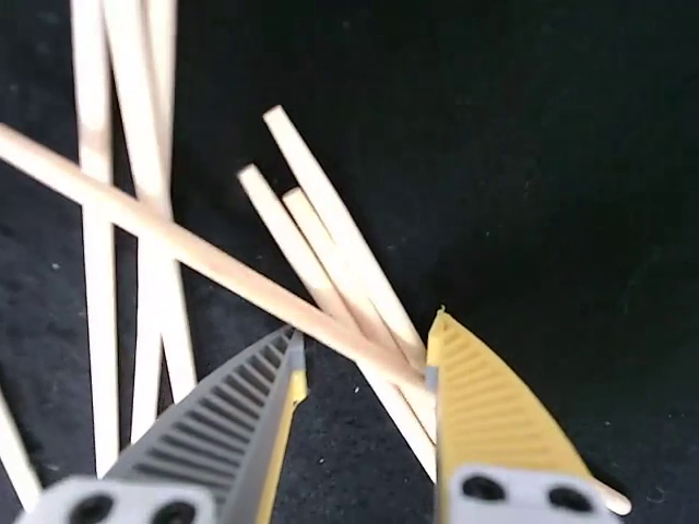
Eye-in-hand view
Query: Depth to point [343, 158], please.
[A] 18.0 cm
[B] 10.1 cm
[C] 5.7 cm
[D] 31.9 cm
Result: B
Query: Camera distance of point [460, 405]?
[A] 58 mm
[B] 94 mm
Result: B
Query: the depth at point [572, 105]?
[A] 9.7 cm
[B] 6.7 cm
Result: A
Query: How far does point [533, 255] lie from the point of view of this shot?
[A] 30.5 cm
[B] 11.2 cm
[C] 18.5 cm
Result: B
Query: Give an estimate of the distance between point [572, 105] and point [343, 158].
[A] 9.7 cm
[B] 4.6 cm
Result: B
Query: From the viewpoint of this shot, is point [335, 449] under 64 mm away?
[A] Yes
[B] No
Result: B
